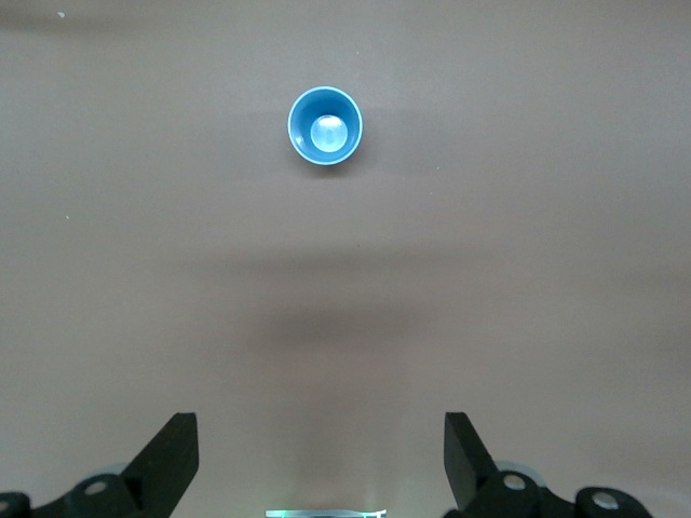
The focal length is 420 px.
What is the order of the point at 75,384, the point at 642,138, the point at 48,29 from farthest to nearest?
the point at 75,384 > the point at 642,138 > the point at 48,29

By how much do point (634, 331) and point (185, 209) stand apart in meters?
0.667

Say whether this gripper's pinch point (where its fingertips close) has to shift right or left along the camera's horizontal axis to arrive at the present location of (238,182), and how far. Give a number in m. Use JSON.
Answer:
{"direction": "left", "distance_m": 0.136}

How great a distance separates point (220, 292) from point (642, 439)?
0.695m

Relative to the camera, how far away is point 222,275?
1.916ft

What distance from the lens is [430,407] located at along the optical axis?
640 millimetres

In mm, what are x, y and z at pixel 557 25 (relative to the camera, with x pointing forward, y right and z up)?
(505, 254, 290)

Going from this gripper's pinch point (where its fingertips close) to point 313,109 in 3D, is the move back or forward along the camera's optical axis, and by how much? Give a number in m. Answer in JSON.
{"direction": "forward", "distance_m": 0.336}

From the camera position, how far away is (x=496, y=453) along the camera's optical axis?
2.176ft

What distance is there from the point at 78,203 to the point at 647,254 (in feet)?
2.576

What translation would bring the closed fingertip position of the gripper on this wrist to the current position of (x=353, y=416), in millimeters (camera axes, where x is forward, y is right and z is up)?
(478, 18, -172)

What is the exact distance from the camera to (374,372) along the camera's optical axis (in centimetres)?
62.4

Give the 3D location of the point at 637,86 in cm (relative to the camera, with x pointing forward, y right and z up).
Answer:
(52.5, 36.5, 22.4)

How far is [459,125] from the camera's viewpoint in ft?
1.761

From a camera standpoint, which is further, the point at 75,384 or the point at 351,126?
the point at 75,384

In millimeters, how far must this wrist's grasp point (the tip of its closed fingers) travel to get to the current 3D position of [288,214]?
425

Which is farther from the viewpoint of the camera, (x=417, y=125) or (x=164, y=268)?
(x=164, y=268)

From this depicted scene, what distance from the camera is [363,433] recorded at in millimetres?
650

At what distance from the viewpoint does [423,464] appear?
668 mm

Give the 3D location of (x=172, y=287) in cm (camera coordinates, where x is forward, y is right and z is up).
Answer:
(58.8, -24.9, -3.4)

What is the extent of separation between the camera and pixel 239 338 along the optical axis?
609 mm

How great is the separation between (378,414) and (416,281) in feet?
0.722

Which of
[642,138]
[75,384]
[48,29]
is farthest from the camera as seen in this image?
[75,384]

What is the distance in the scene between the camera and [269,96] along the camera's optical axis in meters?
0.525

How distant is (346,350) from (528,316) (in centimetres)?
27.0

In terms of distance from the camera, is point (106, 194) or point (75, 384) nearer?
point (106, 194)

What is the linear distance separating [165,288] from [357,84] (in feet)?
1.247
